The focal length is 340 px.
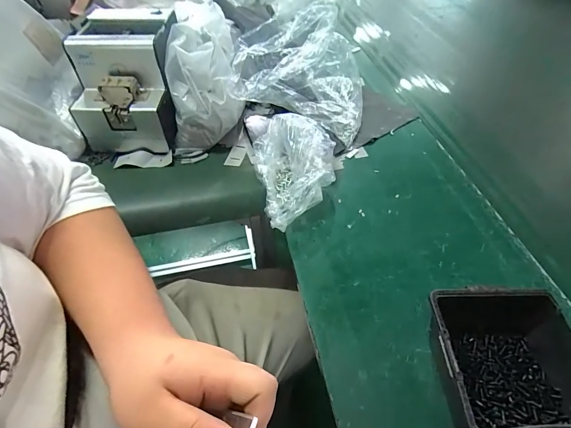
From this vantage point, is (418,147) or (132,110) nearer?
(132,110)

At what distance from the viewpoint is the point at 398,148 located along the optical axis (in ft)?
1.829

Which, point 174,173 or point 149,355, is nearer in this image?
point 149,355

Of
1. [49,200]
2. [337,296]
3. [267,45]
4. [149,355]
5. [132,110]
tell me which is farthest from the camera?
[267,45]

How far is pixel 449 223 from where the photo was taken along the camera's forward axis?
0.444 meters

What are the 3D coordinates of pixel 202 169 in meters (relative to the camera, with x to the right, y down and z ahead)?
(-0.127, -0.068, 0.516)

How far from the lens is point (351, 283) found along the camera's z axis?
387 mm

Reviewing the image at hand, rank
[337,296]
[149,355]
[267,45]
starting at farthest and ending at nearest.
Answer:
1. [267,45]
2. [337,296]
3. [149,355]

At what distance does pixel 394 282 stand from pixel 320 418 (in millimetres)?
727

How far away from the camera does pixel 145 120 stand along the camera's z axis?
489 mm

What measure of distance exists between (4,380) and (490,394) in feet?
1.232

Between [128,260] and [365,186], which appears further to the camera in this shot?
[365,186]

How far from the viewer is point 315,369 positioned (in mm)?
973

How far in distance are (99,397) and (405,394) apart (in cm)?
27.2

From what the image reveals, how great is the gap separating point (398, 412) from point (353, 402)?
1.59 inches

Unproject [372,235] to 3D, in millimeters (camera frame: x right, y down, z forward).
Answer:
(113, 28, 436)

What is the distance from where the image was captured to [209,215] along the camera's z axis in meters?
0.465

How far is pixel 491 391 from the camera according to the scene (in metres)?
0.301

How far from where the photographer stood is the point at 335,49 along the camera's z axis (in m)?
0.592

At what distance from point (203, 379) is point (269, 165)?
0.326 meters

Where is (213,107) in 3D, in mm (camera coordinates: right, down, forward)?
(-104, -155, 496)

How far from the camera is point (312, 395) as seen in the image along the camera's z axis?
95.5 cm

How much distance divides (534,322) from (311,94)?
452 mm
